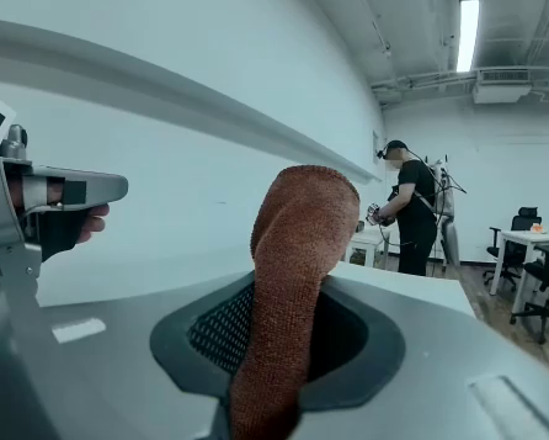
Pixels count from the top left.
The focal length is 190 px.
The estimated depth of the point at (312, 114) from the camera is 119.4 centimeters.
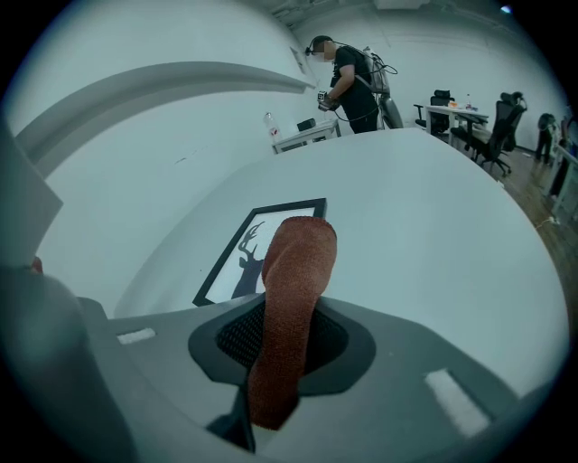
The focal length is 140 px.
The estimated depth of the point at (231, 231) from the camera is 27.9 centimeters.
